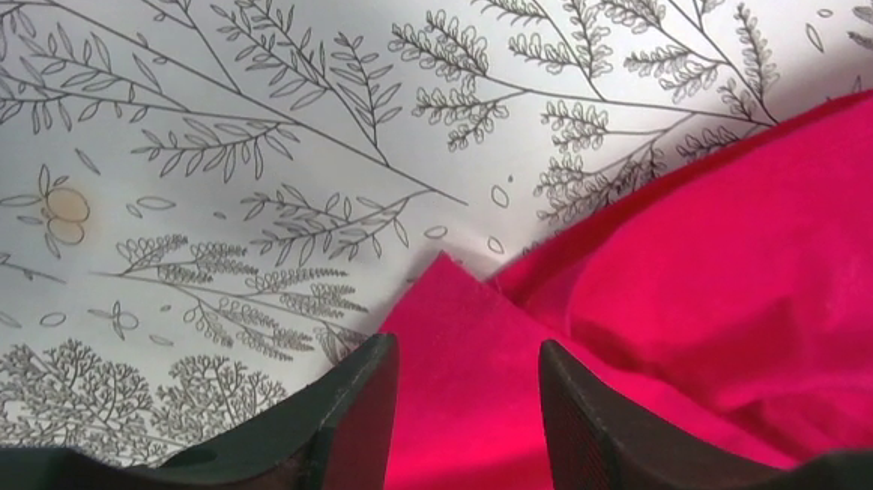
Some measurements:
The distance between the lens and the red cloth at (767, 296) is 7 in.
The left-right offset of the red cloth with respect to the end effector is 4 in to the right.
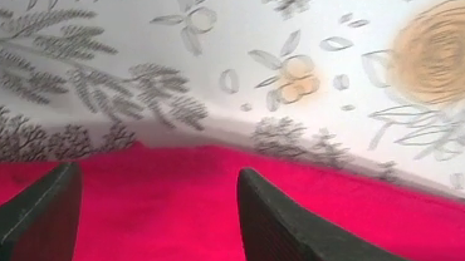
The distance between the lens and the red cloth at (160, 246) is 7 in.
